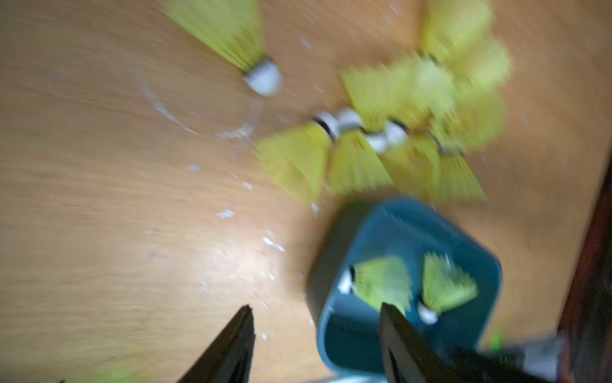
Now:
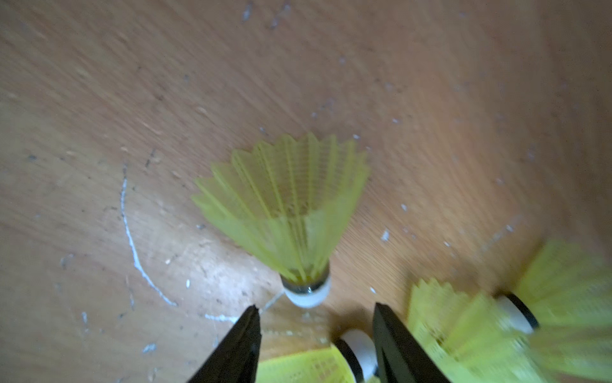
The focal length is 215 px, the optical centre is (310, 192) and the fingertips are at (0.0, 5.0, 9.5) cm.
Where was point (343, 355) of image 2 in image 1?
[318, 122]
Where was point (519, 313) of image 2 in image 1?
[429, 59]
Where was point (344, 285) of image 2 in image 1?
[297, 90]
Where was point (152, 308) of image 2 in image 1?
[183, 138]
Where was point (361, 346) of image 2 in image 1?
[327, 117]
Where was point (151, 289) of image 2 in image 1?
[177, 125]
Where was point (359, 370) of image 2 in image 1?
[329, 130]
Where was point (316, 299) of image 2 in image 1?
[269, 82]
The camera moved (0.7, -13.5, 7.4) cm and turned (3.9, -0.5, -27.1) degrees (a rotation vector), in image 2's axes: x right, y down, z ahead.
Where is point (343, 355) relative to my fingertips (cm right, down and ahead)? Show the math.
Same point in image 1: (318, 122)
Lens distortion: small
Without the rotation = (318, 122) rotated by (-3.9, 0.5, 27.1) degrees = (347, 149)
Shift in y = 149 - 355 = -206 px
Pixels from centre = 149 - 192 = -43 px
Depth = (focal length * move down - pixels from centre * move ahead) / shift = (215 * (-13.5) - (-43) * 7.4) / (-206) = (-2902.5 - (-318.2)) / (-206) = -2584.3 / (-206) = 12.5 cm
Right of the camera ≈ 1.9 cm
Down from the camera ≈ 8.9 cm
From the fingertips = (right, down, depth) - fingertips = (1.9, 8.9, 12.5) - (0.0, 5.0, 9.5) = (1.9, 3.9, 3.0) cm
Between the fingers? no
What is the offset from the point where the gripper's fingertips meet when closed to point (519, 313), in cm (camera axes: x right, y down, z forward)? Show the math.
Same point in image 1: (429, 59)
Lens distortion: small, but non-square pixels can throw off triangulation
Depth by eye ≈ 16.9 cm
Right of the camera ≈ 16.5 cm
Down from the camera ≈ 9.0 cm
From the fingertips = (right, down, depth) - fingertips = (16.5, 9.0, 16.9) - (0.0, 5.0, 9.5) = (16.5, 4.0, 7.4) cm
Between the fingers? no
